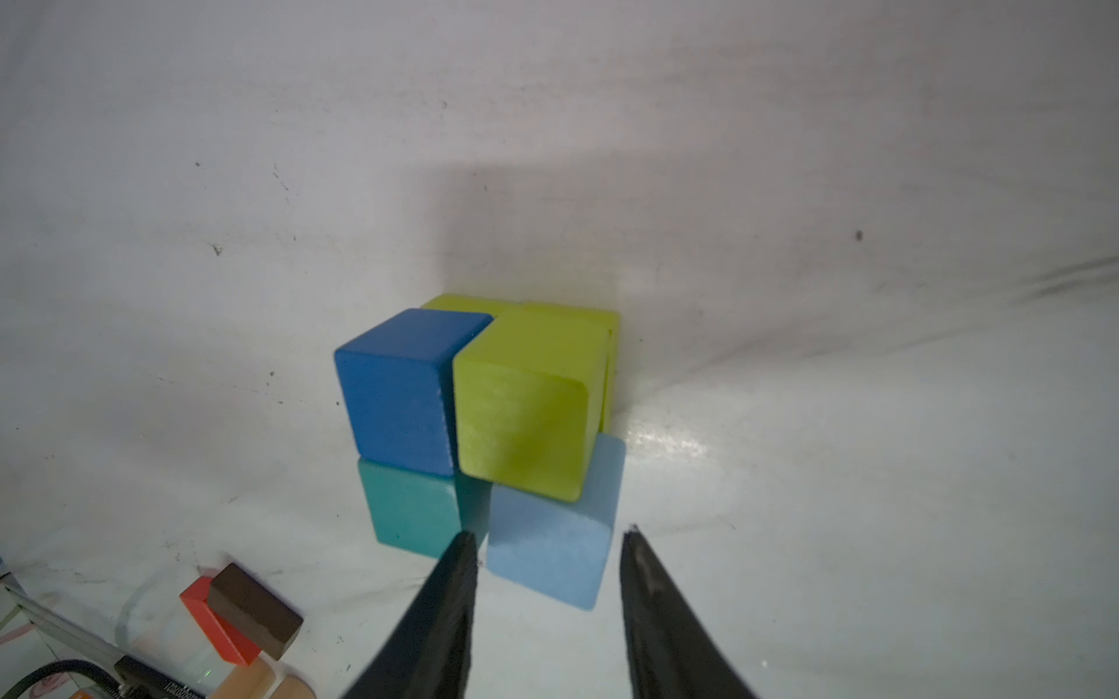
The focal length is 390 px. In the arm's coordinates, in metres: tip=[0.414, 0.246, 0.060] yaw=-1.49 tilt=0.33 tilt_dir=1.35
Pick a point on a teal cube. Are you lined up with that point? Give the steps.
Teal cube: at (421, 505)
Where the gripper would land: (544, 550)
Gap right in the image ~ -0.035 m
Gap up in the image ~ 0.003 m
Image right, in the arm's axes = (cos(yaw), sin(yaw)) = (cos(-1.49), sin(-1.49)) = (0.081, -0.997)
Image up, in the arm's axes = (-sin(yaw), cos(yaw)) = (0.997, 0.081)
Move = gap right * image right + gap up * image up = -0.035 * (0.081, -0.997) + 0.003 * (0.997, 0.081) = (0.000, 0.035) m
New position = tip + move = (0.414, 0.246) + (0.000, 0.035) = (0.414, 0.281) m
Distance to move = sqrt(0.000**2 + 0.035**2) = 0.035 m
Lined up (within 0.02 m)? 0.035 >= 0.02, so no
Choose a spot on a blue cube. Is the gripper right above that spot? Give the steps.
Blue cube: at (394, 365)
Where the gripper would land: (544, 550)
Gap right in the image ~ -0.036 m
Gap up in the image ~ 0.042 m
Image right, in the arm's axes = (cos(yaw), sin(yaw)) = (cos(-1.49), sin(-1.49)) = (0.081, -0.997)
Image up, in the arm's axes = (-sin(yaw), cos(yaw)) = (0.997, 0.081)
Move = gap right * image right + gap up * image up = -0.036 * (0.081, -0.997) + 0.042 * (0.997, 0.081) = (0.039, 0.039) m
New position = tip + move = (0.414, 0.246) + (0.039, 0.039) = (0.453, 0.285) m
Distance to move = sqrt(0.039**2 + 0.039**2) = 0.055 m
Lined up (within 0.02 m)? 0.055 >= 0.02, so no
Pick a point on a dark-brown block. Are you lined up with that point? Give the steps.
Dark-brown block: at (239, 598)
Where the gripper would land: (544, 550)
Gap right in the image ~ -0.214 m
Gap up in the image ~ -0.153 m
Image right, in the arm's axes = (cos(yaw), sin(yaw)) = (cos(-1.49), sin(-1.49)) = (0.081, -0.997)
Image up, in the arm's axes = (-sin(yaw), cos(yaw)) = (0.997, 0.081)
Move = gap right * image right + gap up * image up = -0.214 * (0.081, -0.997) + (-0.153) * (0.997, 0.081) = (-0.170, 0.201) m
New position = tip + move = (0.414, 0.246) + (-0.170, 0.201) = (0.244, 0.447) m
Distance to move = sqrt((-0.170)**2 + 0.201**2) = 0.263 m
Lined up (within 0.02 m)? 0.263 >= 0.02, so no
